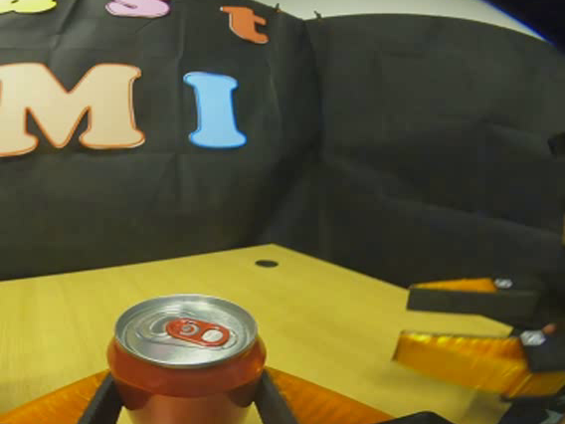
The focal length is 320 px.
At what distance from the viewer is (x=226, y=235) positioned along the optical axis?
0.877 m

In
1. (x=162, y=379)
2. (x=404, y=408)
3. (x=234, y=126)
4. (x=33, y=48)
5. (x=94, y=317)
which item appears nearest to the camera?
(x=162, y=379)

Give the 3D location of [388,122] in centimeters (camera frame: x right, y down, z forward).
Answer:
(31.1, -28.4, 81.8)

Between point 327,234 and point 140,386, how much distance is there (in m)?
0.913

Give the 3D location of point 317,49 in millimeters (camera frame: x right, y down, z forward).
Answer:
(147, -559, 836)

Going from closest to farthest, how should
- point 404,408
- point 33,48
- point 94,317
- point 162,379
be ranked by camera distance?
point 162,379 → point 404,408 → point 94,317 → point 33,48

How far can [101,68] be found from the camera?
59.2 cm

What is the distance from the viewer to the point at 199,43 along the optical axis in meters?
0.762

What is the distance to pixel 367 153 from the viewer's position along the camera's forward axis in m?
0.869

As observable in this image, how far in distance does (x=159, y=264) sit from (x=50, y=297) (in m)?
0.297

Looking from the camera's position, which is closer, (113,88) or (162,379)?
(162,379)

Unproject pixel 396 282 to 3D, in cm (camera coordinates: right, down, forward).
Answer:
(36.6, 22.7, 91.2)

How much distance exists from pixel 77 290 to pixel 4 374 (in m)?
0.299

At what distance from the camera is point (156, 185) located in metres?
0.714

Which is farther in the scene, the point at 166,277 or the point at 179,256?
the point at 179,256

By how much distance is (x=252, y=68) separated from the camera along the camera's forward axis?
2.878ft

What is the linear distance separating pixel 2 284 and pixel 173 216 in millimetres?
461

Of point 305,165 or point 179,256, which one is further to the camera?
point 305,165

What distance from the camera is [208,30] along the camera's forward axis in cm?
77.8

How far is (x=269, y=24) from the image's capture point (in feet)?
2.906

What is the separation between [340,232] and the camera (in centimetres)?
96.2

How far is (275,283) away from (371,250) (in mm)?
404

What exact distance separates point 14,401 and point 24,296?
1.079 feet
